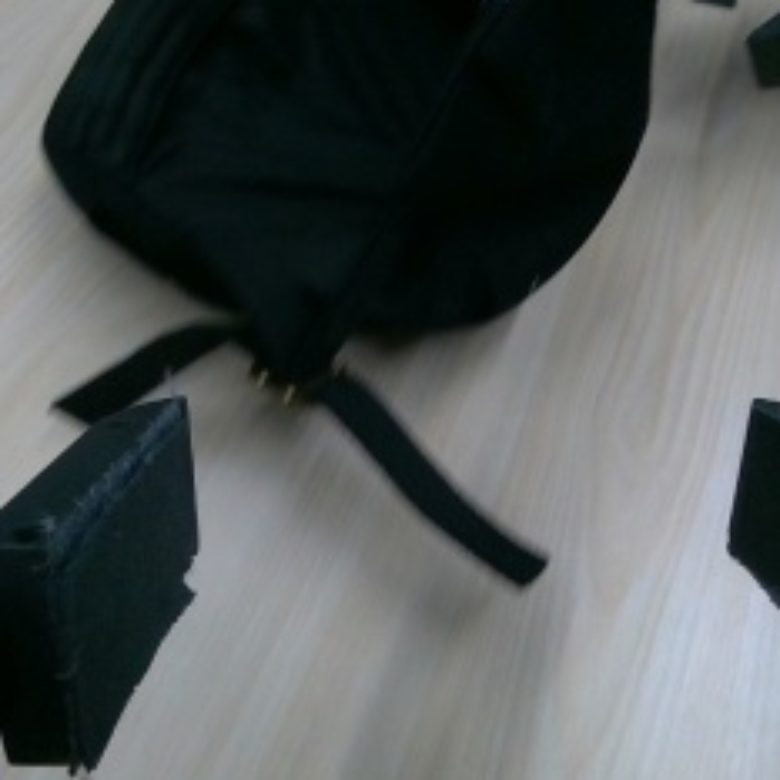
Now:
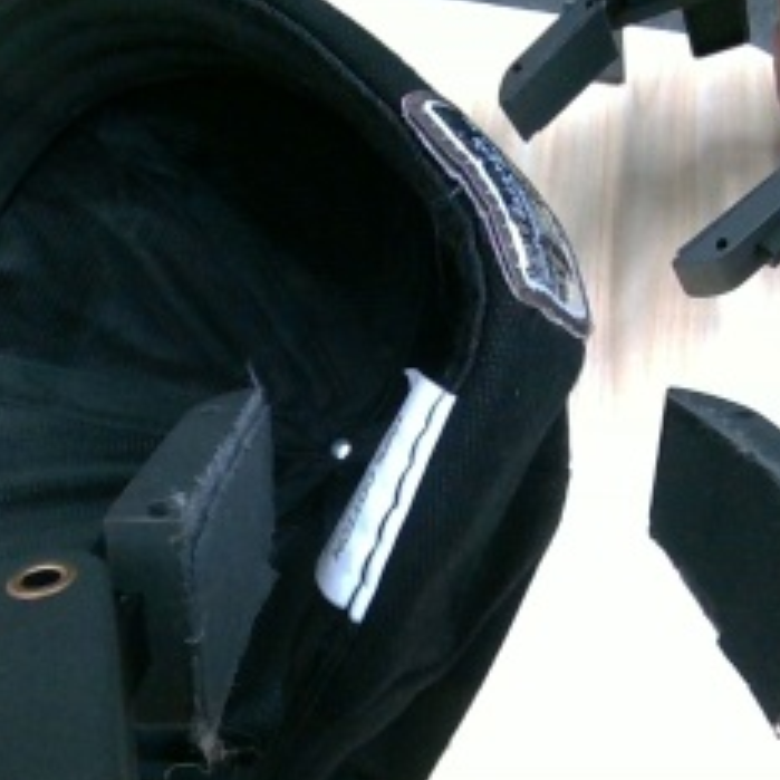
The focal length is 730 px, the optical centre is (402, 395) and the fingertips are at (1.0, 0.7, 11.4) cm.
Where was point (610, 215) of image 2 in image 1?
[710, 89]
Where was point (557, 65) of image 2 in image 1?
out of view
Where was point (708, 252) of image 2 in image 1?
[775, 29]
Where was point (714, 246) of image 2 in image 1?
out of view
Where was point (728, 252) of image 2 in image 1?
out of view
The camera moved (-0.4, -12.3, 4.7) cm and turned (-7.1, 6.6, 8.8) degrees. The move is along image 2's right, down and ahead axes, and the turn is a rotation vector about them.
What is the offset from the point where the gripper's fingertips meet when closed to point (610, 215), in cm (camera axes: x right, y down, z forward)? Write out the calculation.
Same point in image 1: (710, 89)
Lens distortion: small
Without the rotation = (710, 89) rotated by (7.1, -6.6, -8.8) degrees = (574, -49)
Disparity in y = -49 - 215 = -264 px
Pixels from centre = -49 - 395 = -444 px
Depth = (focal length * move down - pixels from centre * move ahead) / disparity = (730 * (-12.3) - (-444) * 4.7) / (-264) = (-8979 - (-2086.8)) / (-264) = -6892.2 / (-264) = 26.1 cm
Right of the camera = (x - centre x) * depth / focal length = (610 - 402) * 26.1 / 730 = 7.4 cm
Down from the camera = (y - centre y) * depth / focal length = (215 - 395) * 26.1 / 730 = -6.4 cm
Offset = (right, down, depth) - fingertips = (7.4, -6.4, 26.1) - (1.0, 0.7, 11.4) = (6.4, -7.1, 14.7) cm
Is that point where the fingertips would close? no
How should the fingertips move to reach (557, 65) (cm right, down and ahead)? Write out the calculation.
Same point in image 1: out of view, so can't triangulate
Estimated depth ≈ 22.3 cm
Right of the camera = (x - centre x) * depth / focal length = (557 - 402) * 22.3 / 730 = 4.7 cm
Down from the camera = (y - centre y) * depth / focal length = (65 - 395) * 22.3 / 730 = -10.1 cm
Offset = (right, down, depth) - fingertips = (4.7, -10.1, 22.3) - (1.0, 0.7, 11.4) = (3.7, -10.8, 10.9) cm
Is that point where the fingertips would close? no
